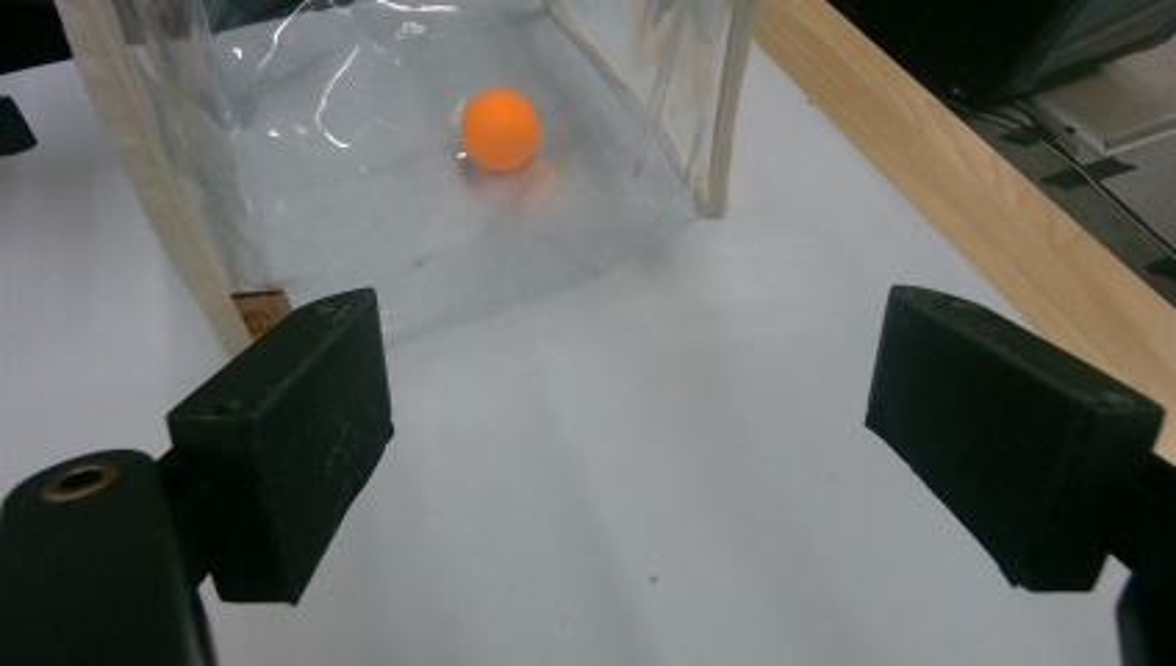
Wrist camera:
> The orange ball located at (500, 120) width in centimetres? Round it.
Approx. 4 cm
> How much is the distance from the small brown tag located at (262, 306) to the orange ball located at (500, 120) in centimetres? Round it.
Approx. 15 cm
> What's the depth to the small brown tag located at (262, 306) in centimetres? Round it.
Approx. 22 cm
